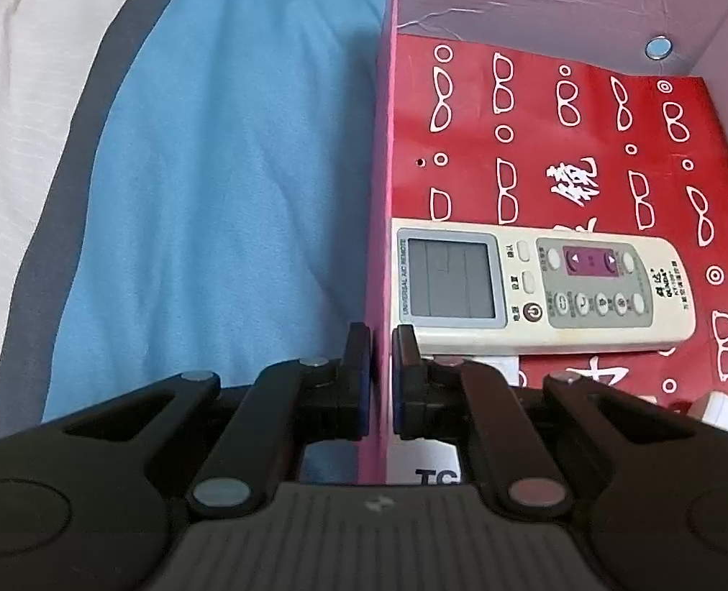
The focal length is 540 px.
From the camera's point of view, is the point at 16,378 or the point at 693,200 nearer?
the point at 16,378

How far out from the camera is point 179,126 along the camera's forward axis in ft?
0.840

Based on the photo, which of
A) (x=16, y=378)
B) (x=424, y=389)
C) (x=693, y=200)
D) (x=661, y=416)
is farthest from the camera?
(x=693, y=200)

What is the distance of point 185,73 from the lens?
27.0 centimetres

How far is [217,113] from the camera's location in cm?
26.2

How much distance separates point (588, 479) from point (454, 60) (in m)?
0.247

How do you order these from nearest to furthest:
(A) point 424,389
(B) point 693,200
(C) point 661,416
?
(C) point 661,416 < (A) point 424,389 < (B) point 693,200

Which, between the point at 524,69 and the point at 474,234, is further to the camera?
the point at 524,69

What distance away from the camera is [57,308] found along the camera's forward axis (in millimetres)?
214

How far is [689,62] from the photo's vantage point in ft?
0.882

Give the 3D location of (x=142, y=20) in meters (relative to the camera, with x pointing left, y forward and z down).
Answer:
(0.140, 0.284, -0.166)

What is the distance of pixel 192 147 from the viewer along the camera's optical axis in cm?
25.3

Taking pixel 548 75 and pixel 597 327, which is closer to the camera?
pixel 597 327

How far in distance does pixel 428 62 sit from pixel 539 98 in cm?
6.3

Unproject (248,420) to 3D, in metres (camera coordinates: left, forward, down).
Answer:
(0.018, 0.081, 0.019)

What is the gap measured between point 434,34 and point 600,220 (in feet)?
0.445

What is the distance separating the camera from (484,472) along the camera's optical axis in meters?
0.070

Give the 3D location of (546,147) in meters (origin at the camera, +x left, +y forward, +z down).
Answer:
(-0.092, 0.254, -0.073)

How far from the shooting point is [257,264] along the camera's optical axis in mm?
233

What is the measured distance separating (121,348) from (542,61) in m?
0.261

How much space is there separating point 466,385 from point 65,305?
7.67 inches

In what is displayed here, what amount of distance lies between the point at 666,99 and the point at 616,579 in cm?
30.0

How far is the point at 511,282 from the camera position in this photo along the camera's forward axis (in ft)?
0.670
